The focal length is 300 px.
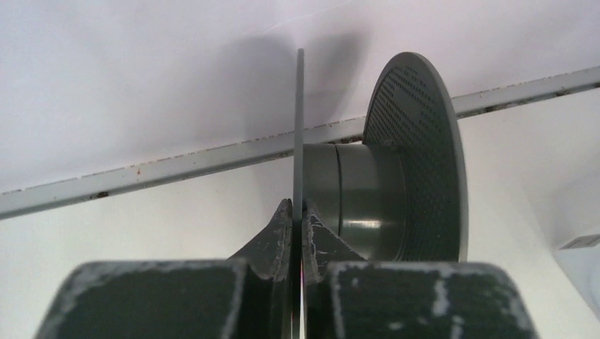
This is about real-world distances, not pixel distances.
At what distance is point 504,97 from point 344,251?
378 millimetres

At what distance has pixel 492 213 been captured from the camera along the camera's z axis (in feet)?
1.03

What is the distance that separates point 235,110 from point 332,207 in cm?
15.4

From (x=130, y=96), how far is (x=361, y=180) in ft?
0.58

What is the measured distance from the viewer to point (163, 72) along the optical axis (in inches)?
8.06

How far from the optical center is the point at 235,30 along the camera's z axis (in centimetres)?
18.6

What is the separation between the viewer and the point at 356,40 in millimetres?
223

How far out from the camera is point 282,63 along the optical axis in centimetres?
22.7

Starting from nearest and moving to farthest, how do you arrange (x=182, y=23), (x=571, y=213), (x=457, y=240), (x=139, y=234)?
(x=457, y=240) → (x=182, y=23) → (x=139, y=234) → (x=571, y=213)

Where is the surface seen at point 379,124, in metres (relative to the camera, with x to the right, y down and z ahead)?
(0.052, -0.031, 0.202)

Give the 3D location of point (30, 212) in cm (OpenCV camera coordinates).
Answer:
(-26.8, 4.2, 29.8)

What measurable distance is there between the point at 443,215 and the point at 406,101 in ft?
0.22

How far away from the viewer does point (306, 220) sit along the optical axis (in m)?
0.11

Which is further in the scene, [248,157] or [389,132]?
[248,157]

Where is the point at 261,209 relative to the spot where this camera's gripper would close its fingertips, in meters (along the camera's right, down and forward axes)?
(-0.039, 0.022, 0.158)

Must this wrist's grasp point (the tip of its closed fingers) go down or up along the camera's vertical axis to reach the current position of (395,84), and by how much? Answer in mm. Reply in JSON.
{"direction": "up", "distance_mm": 68}

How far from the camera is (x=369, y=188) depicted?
163 millimetres

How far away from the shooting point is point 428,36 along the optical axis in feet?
0.78

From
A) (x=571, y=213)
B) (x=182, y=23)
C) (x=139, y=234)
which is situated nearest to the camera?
(x=182, y=23)

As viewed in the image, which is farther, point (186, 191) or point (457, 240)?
point (186, 191)

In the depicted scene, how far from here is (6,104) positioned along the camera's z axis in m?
0.20

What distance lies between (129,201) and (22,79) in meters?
0.15

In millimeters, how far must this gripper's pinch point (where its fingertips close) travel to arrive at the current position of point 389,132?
78

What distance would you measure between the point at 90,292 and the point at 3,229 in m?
0.37

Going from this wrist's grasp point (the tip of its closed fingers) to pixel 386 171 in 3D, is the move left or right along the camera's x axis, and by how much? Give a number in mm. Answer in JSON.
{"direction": "right", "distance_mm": 48}

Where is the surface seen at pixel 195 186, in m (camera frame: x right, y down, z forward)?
(-0.109, 0.017, 0.311)

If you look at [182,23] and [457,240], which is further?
[182,23]
